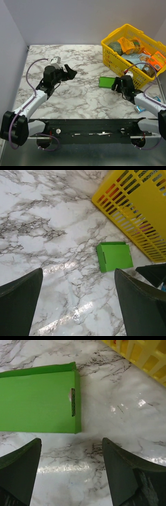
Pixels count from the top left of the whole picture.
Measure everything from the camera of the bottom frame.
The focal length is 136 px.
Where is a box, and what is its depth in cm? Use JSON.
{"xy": [36, 398], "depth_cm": 18.1}
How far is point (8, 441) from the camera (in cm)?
22.4
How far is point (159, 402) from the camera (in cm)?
17.1
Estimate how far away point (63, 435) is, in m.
0.20
